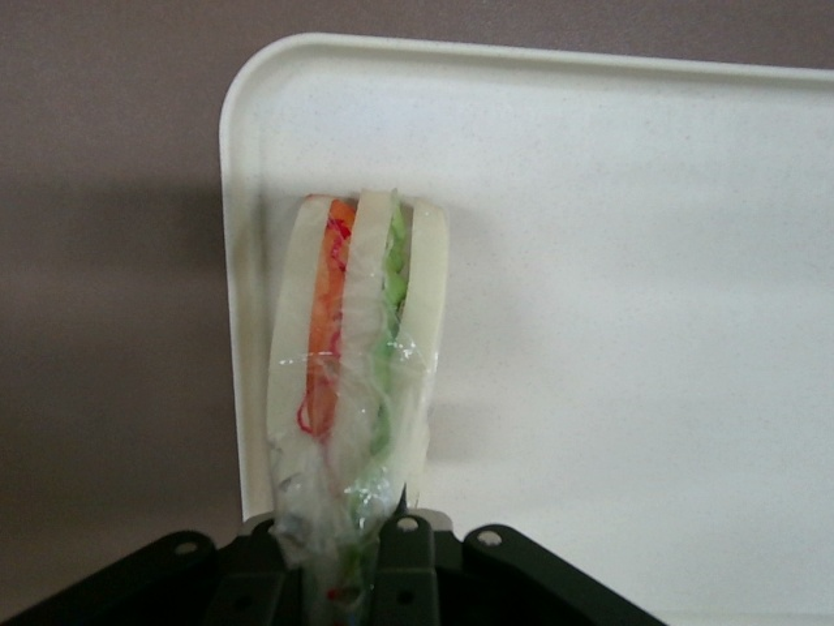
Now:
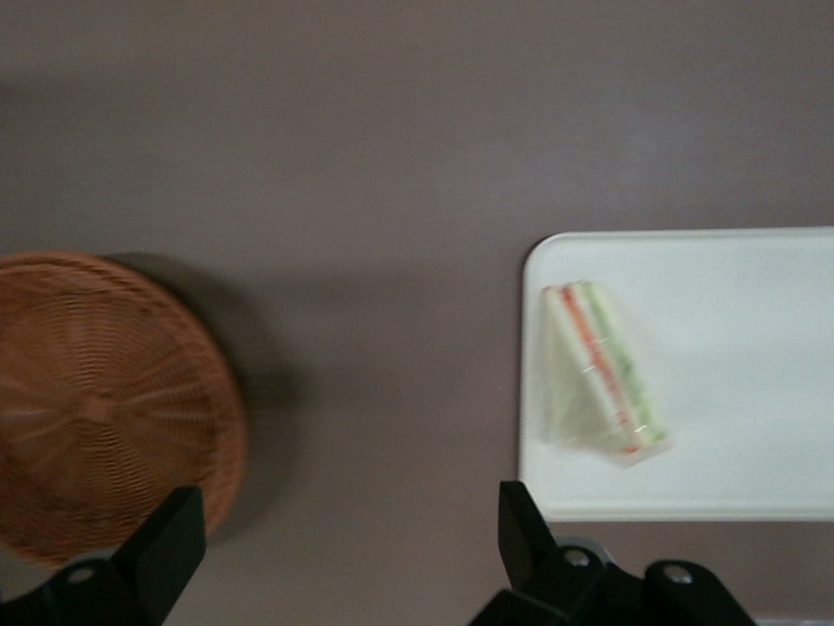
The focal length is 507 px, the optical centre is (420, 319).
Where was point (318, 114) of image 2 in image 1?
out of view
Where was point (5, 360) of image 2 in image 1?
out of view
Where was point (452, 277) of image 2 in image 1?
[61, 141]
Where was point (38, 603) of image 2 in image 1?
on the gripper
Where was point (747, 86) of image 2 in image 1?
out of view
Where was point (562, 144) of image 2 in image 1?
out of view
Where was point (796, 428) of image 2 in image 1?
[784, 498]
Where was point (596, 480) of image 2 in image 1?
hidden
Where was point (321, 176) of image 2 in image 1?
out of view
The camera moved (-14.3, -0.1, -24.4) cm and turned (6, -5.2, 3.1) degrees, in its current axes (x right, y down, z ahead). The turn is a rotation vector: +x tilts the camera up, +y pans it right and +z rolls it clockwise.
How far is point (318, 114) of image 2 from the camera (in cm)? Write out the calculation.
Same point in image 1: out of view, so can't triangulate
Depth by eye ≈ 42.0 cm
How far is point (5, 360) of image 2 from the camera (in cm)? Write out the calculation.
Same point in image 1: out of view, so can't triangulate
Depth by eye ≈ 45.9 cm
